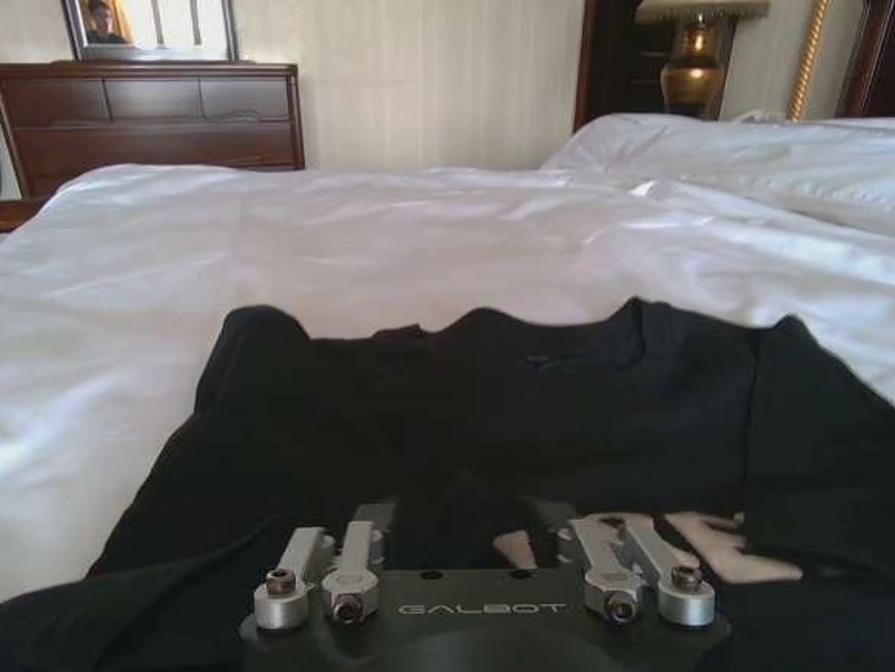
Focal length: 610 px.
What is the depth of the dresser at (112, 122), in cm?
235.6
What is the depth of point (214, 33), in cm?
276.6
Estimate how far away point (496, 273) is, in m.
0.57
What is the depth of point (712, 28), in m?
2.12
